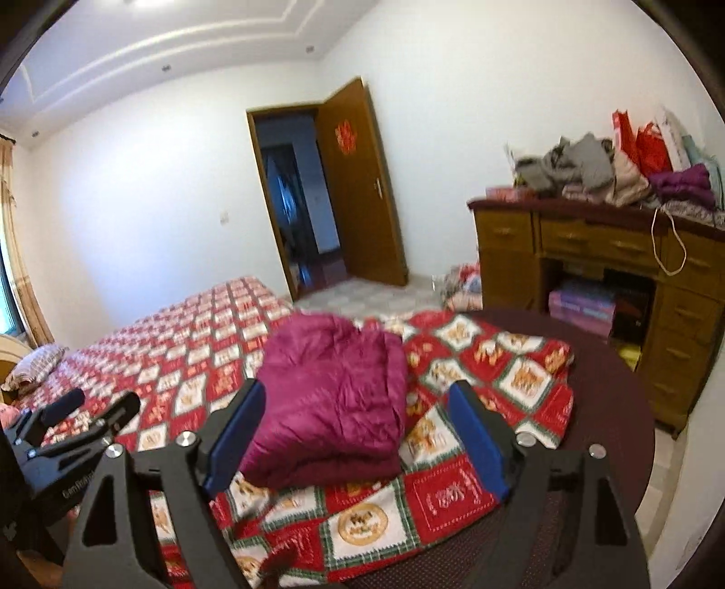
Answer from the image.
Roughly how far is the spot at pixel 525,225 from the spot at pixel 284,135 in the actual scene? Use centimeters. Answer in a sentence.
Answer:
distance from the spot at pixel 525,225 to the spot at pixel 284,135 is roughly 430 centimetres
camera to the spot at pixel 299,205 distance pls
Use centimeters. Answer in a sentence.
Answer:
The z-distance from the camera to the spot at pixel 299,205 is 434 centimetres.
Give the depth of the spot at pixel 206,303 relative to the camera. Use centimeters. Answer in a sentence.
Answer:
Seen from the camera, the spot at pixel 206,303 lies at a depth of 131 centimetres.
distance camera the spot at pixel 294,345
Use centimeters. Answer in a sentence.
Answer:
The z-distance from the camera to the spot at pixel 294,345 is 46 centimetres.
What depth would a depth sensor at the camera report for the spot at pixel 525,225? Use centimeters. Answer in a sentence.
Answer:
The spot at pixel 525,225 appears at a camera distance of 89 centimetres.
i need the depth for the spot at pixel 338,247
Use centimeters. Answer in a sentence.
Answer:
The spot at pixel 338,247 is at a depth of 488 centimetres.
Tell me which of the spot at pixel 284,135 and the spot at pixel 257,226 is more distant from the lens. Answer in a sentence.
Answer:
Checking the spot at pixel 284,135 against the spot at pixel 257,226, the farther from the camera turns out to be the spot at pixel 284,135.
